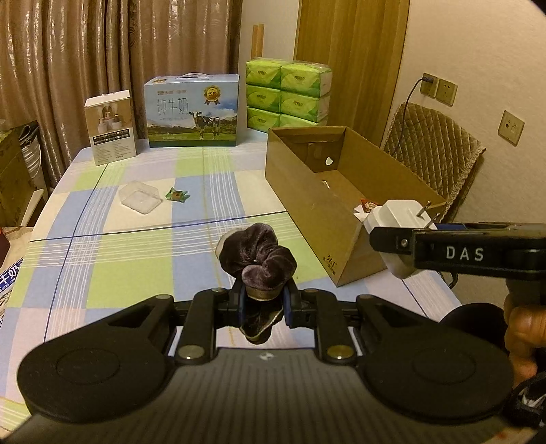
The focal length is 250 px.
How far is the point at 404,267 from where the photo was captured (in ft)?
0.520

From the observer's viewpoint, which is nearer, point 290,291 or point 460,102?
point 290,291

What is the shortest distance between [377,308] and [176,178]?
1.930 ft

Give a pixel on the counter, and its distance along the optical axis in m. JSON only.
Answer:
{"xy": [136, 246], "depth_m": 0.417}

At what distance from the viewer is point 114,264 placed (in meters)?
0.378

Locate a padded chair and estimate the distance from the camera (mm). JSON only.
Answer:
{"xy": [433, 150], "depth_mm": 767}

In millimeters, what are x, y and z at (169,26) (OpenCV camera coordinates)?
(-563, -1101, 1087)

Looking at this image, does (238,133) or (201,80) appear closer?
(201,80)

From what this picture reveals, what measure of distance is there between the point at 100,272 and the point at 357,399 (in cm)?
44.0

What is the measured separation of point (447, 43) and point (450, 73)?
0.409 feet

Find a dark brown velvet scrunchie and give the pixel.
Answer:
[257,261]

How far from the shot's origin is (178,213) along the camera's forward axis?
49.5 cm

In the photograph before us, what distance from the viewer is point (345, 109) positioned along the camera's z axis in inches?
36.42

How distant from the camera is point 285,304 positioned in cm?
11.3

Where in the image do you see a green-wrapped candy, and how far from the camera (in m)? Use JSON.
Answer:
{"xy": [177, 195], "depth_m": 0.527}

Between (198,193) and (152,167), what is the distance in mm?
187

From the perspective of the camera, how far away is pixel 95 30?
2.995 ft

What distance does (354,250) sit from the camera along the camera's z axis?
0.330m

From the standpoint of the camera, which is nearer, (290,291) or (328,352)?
(328,352)

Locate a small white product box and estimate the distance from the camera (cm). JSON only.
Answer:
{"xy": [111, 128], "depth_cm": 57.6}

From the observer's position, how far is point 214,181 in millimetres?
593

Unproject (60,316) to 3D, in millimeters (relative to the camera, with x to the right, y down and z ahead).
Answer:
(-320, 154, 277)

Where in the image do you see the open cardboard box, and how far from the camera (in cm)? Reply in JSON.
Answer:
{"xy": [317, 205], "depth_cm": 39.5}
